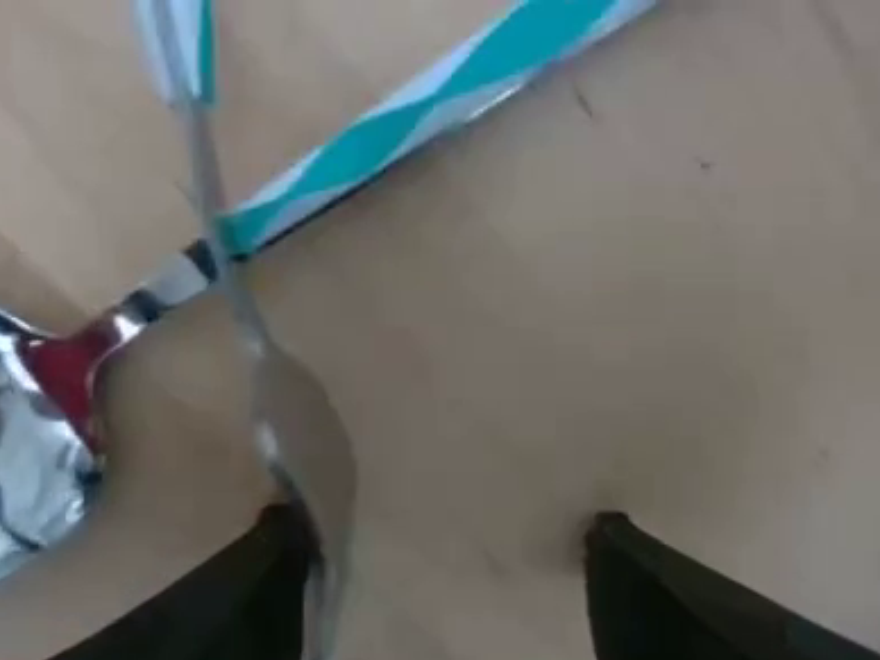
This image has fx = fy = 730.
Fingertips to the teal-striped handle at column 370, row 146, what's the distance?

5.6 centimetres

